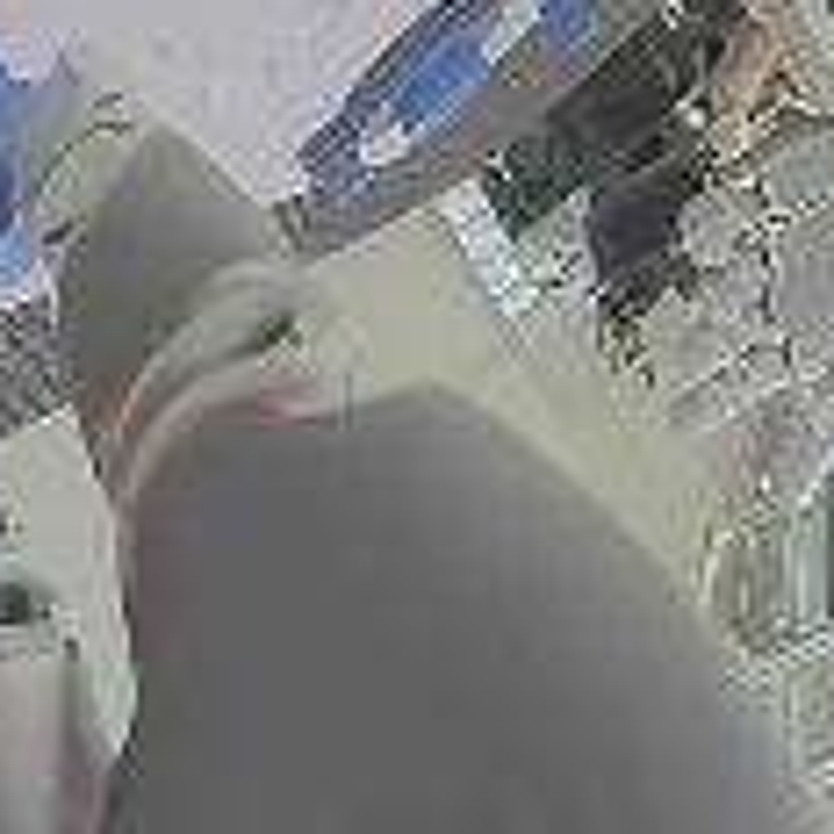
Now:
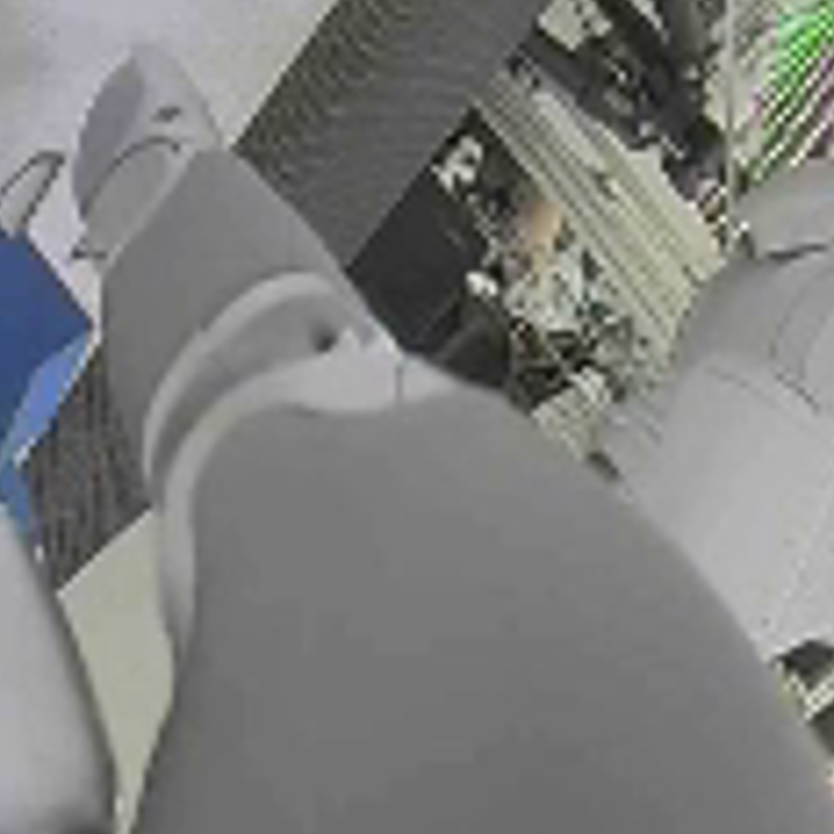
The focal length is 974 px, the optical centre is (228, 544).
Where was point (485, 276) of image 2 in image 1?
[692, 107]
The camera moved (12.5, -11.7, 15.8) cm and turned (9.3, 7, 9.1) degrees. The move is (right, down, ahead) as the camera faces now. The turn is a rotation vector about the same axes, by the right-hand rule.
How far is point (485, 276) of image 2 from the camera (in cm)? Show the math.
In image 1: (692, 107)
Lens distortion: too large to triangulate
Depth ~ 185.3 cm
